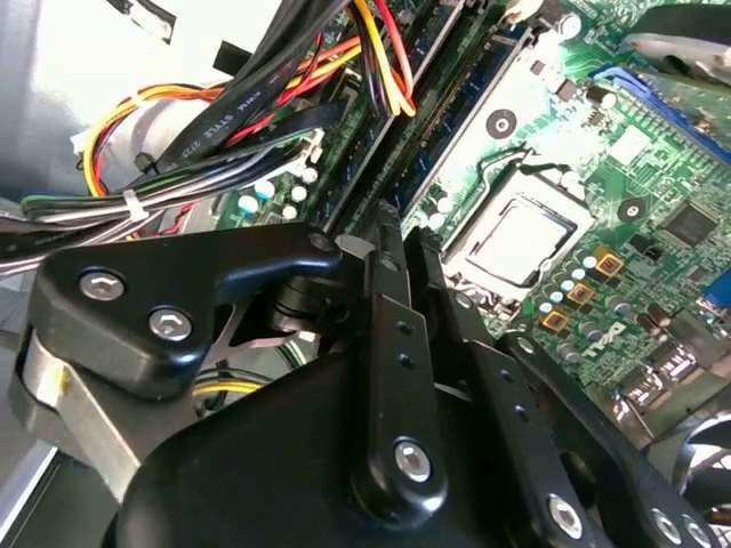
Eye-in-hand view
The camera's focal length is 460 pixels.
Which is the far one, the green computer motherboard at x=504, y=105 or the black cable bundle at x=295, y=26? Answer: green computer motherboard
